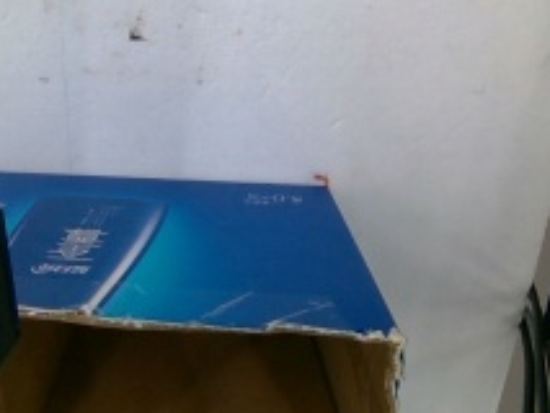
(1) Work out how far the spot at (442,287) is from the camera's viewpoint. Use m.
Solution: about 0.38m
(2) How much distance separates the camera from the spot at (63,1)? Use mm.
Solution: about 298mm
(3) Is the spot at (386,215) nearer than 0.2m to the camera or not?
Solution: no
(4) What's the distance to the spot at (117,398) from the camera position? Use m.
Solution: about 0.29m
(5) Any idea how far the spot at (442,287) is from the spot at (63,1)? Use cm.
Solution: about 29cm
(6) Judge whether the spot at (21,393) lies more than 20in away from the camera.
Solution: no
